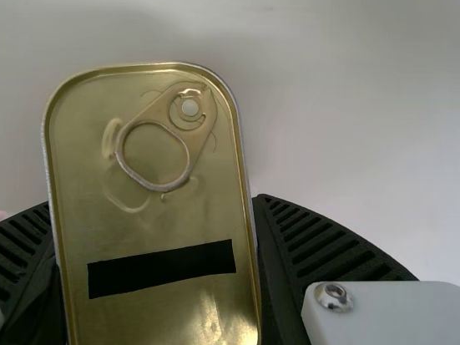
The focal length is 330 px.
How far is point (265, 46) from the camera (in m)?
0.151
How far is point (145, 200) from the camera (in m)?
0.093
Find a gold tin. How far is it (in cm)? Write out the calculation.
Pixel: (144, 153)
Edges: (55, 236), (250, 214)
Apparent span = sqrt((250 - 55)**2 + (236 - 214)**2) = 196 px
Real span ~ 5.6 cm
Distance from the camera = focal length * real span / apparent span = 330 * 5.6 / 196 = 9.4 cm
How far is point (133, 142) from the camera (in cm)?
9.3
